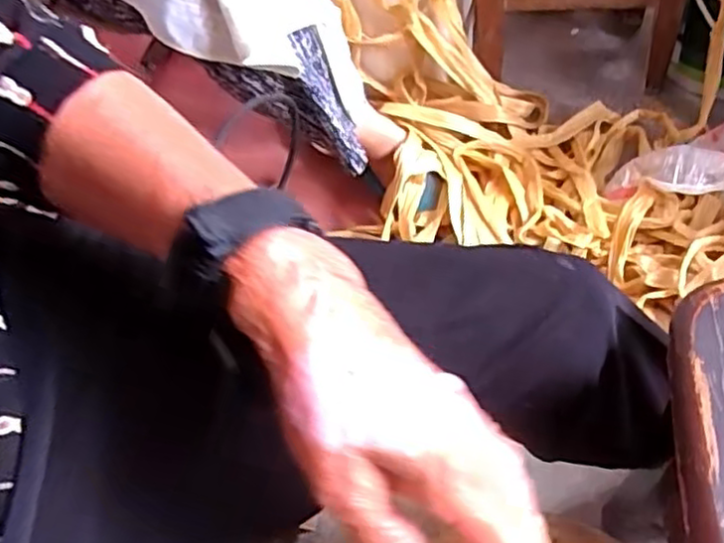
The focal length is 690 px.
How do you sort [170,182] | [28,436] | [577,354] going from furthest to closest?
[577,354] → [28,436] → [170,182]

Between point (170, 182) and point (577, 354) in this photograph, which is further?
point (577, 354)

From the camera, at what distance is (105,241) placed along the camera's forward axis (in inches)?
16.55

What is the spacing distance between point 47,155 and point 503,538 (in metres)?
0.244

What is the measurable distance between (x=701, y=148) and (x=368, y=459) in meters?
0.774

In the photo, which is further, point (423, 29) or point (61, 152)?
point (423, 29)

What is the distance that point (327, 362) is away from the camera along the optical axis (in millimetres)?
266

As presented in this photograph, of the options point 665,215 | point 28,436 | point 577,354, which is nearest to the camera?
point 28,436

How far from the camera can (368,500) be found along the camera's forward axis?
27.2cm

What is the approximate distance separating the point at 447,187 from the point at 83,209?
2.082ft

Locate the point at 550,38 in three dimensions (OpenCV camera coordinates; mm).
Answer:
(330, -407, 1151)

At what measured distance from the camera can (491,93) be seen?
97.7 centimetres

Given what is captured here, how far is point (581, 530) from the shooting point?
537 mm

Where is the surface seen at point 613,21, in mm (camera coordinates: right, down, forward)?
(433, -433, 1116)

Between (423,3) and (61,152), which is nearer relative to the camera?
(61,152)

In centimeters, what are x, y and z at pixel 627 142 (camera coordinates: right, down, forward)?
(39.6, -19.3, 96.7)

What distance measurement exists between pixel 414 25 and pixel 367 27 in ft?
0.196

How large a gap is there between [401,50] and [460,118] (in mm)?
121

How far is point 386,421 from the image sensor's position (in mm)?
263

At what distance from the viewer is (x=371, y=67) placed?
3.255 feet

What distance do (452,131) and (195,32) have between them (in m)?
0.409

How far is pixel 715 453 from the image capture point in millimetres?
339

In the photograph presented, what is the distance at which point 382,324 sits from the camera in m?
0.287
